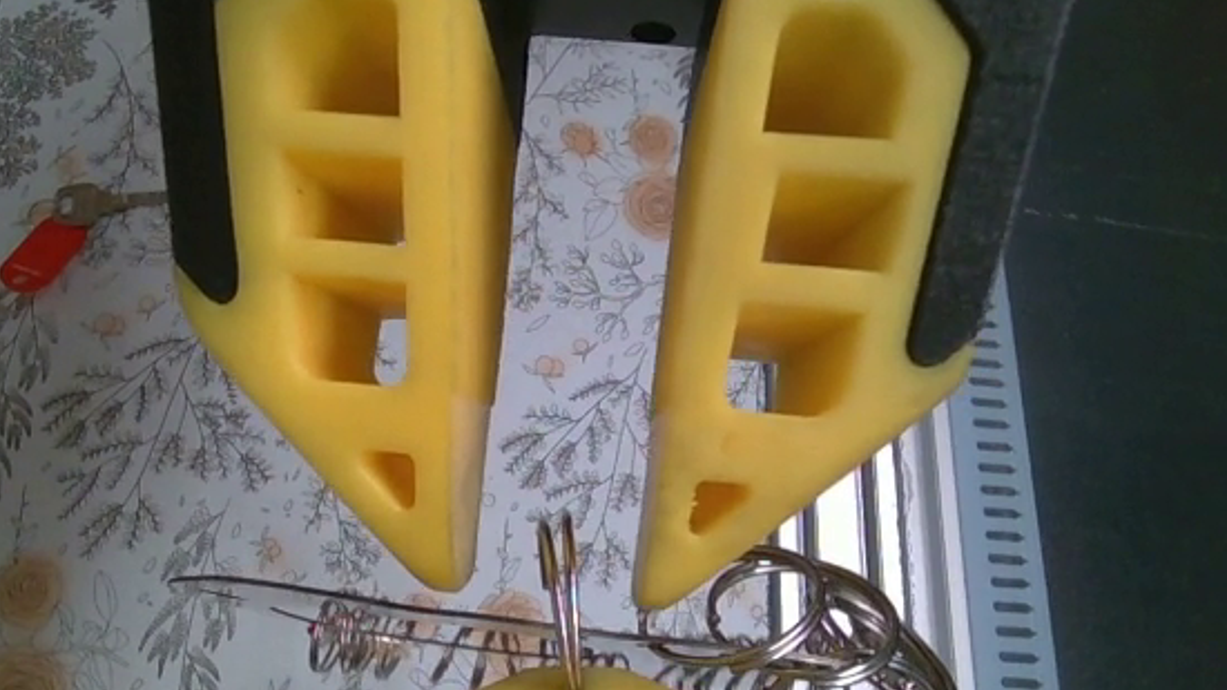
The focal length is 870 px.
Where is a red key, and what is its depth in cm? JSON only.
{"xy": [50, 246], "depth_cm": 39.8}
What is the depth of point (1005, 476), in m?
0.417
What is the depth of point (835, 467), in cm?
8.1
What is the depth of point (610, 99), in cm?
46.6
